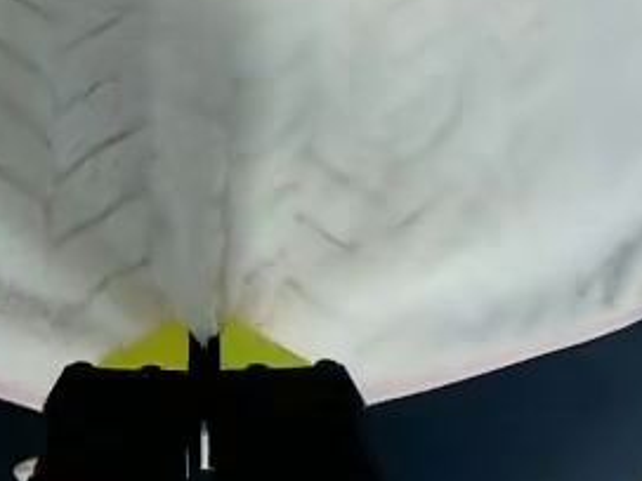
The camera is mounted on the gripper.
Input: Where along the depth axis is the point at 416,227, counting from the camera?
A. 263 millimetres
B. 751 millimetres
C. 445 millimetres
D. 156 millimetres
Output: D. 156 millimetres
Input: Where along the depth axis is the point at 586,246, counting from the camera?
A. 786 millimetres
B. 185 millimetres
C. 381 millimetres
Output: B. 185 millimetres
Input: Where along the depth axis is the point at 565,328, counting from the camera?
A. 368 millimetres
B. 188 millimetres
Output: B. 188 millimetres
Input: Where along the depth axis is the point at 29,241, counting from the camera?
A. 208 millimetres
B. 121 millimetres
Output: B. 121 millimetres
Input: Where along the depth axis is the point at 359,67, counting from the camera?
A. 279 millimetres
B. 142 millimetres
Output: B. 142 millimetres
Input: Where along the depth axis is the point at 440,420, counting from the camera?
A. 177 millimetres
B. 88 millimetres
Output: A. 177 millimetres
